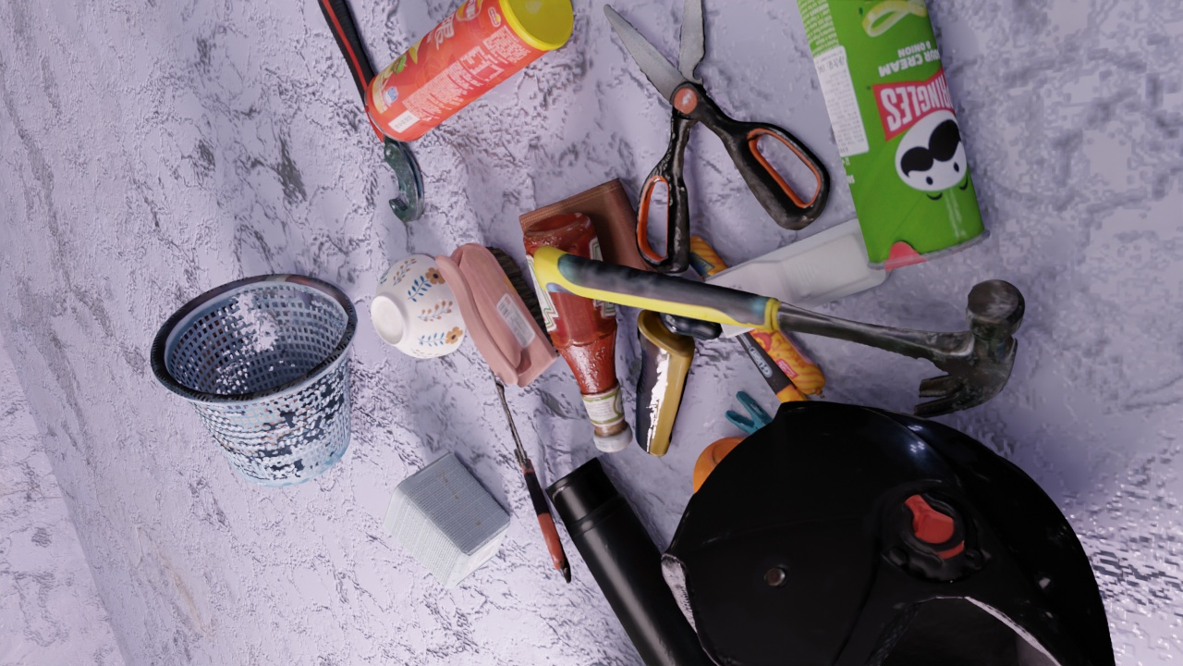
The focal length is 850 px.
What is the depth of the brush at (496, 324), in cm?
79.4
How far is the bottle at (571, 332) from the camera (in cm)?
70.7
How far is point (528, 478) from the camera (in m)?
0.82
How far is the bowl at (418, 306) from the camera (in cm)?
89.7
